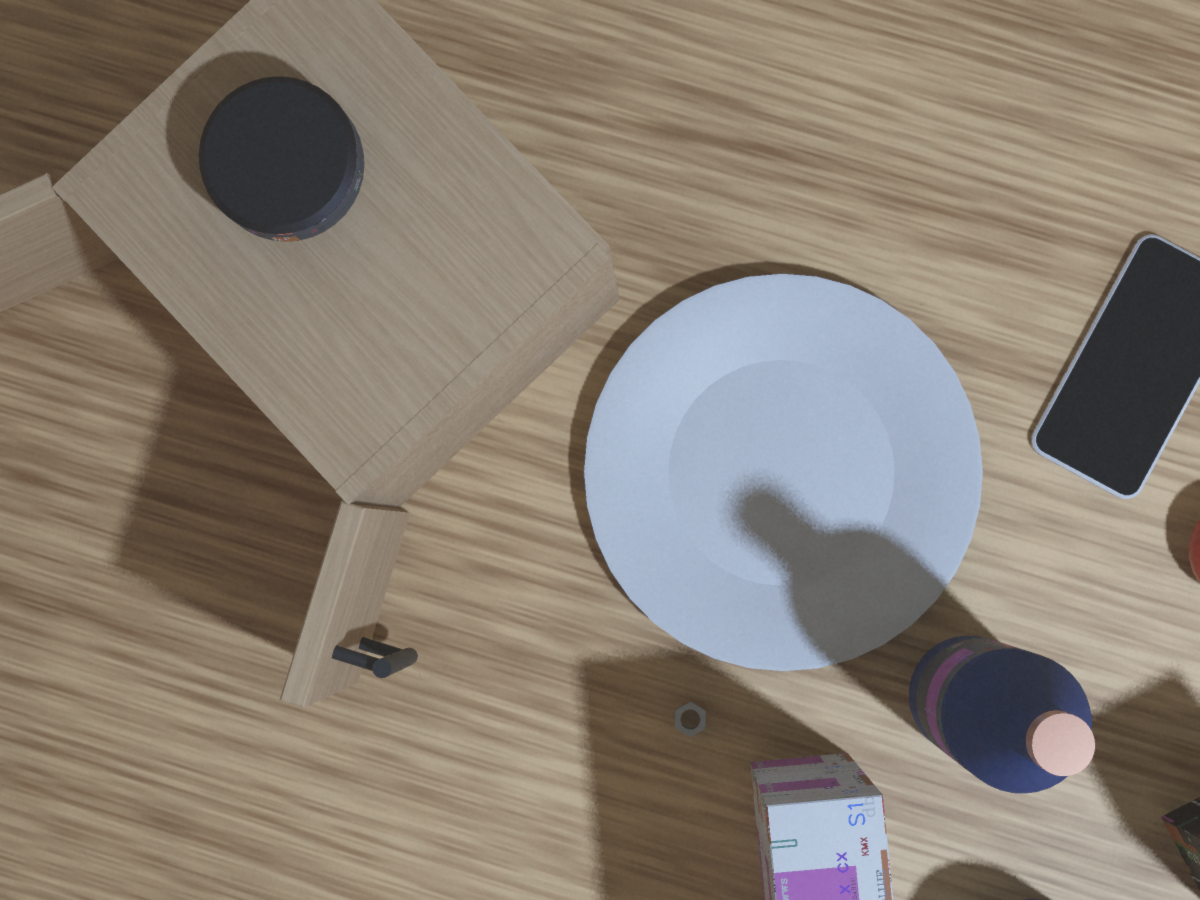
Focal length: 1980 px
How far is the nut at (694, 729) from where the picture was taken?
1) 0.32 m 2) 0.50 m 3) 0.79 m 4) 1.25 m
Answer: 4
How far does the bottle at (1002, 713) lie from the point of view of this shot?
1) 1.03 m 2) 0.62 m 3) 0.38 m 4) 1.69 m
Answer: 1
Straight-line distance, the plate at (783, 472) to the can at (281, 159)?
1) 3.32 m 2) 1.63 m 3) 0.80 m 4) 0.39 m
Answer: 4
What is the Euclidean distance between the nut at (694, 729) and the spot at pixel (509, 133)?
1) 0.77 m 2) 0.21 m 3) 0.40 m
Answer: 3
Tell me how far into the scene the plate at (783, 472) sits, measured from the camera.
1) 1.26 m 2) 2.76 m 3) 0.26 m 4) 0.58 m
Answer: 1
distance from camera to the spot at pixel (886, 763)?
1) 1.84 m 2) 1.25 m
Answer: 2
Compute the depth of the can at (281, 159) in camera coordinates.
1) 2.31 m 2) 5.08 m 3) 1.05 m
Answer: 3
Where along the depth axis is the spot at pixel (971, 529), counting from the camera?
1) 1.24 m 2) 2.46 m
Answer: 1
